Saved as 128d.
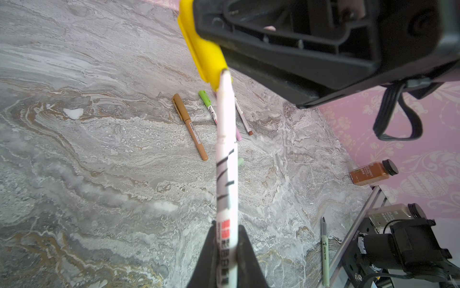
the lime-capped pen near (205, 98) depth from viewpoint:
14.0 inches
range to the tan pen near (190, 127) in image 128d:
11.9 inches
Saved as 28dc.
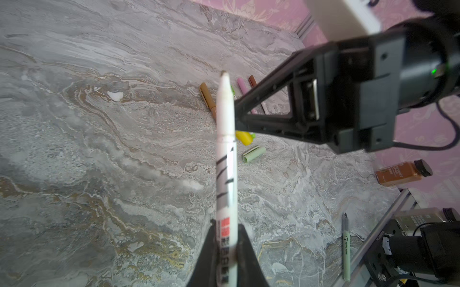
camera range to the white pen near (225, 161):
2.9 inches
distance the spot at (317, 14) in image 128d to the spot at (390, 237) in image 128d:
19.1 inches
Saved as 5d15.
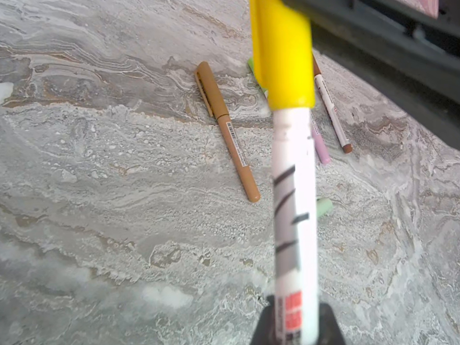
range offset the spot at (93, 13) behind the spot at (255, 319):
2.1 inches
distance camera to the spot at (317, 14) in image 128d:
3.1 inches
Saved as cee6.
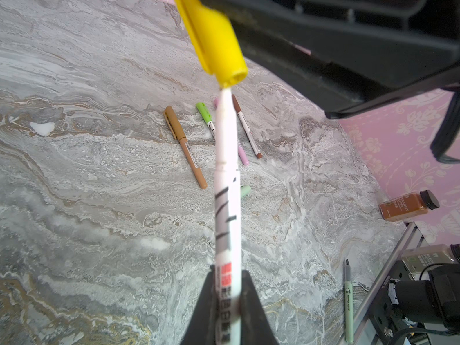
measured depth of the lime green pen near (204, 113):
13.7 inches
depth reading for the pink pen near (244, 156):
13.9 inches
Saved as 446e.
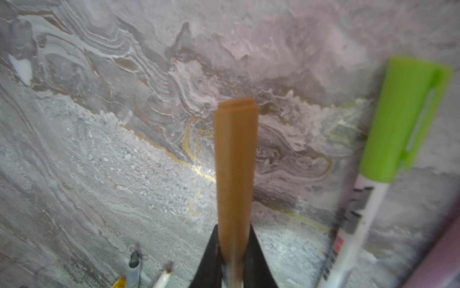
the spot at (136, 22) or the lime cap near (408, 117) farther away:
The spot at (136, 22)
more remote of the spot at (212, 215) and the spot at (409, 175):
The spot at (212, 215)
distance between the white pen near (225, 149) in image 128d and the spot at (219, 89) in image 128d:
1.0 inches
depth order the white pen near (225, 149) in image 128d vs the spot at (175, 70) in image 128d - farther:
The spot at (175, 70) in image 128d
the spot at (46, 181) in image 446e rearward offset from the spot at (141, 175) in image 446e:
1.6 inches
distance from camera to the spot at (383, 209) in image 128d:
17.9 inches
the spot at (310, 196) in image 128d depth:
15.4 inches
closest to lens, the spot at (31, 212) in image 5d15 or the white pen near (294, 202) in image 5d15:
The white pen near (294, 202) in image 5d15
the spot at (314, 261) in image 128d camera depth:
12.4 inches
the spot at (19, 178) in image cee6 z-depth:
7.7 inches
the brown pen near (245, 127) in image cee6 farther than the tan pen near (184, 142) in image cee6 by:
3.5 inches
